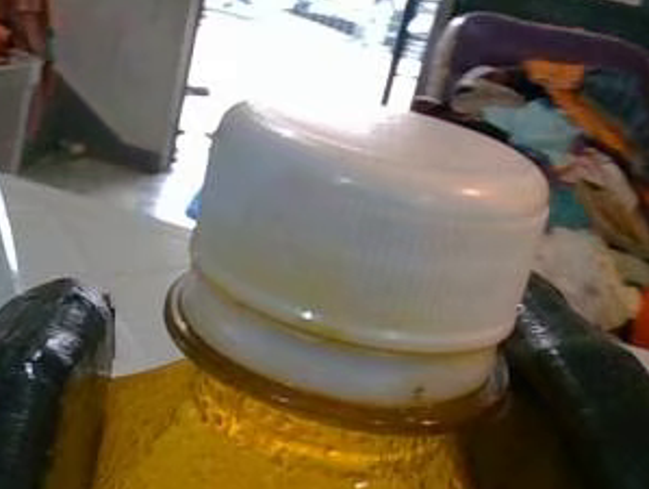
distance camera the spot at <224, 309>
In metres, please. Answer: 0.072 metres
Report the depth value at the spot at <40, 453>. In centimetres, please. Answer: 6.2 centimetres
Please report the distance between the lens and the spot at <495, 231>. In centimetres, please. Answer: 6.7 centimetres
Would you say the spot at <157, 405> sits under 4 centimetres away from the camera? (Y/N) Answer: N
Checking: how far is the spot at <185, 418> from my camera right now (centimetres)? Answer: 7.4 centimetres
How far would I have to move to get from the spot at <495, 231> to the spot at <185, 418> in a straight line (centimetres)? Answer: 3.0 centimetres
